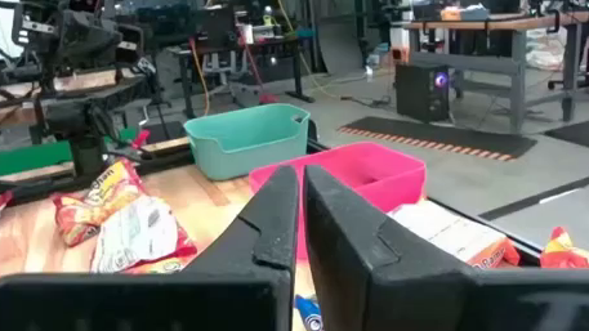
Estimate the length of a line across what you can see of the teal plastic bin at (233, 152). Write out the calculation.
Actual size ~ 19.6 cm
Edges: (192, 152), (307, 129)
Size in pixels = sqrt((307 - 192)**2 + (152 - 129)**2) = 117 px
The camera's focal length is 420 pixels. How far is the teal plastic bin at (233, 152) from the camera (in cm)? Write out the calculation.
Depth = focal length * actual size / size in pixels = 420 * 19.6 / 117 = 70.4 cm
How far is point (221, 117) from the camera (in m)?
0.802
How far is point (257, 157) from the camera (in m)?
0.687
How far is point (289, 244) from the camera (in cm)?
6.6
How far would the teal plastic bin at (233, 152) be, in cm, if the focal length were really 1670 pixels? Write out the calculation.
Depth = focal length * actual size / size in pixels = 1670 * 19.6 / 117 = 279.8 cm
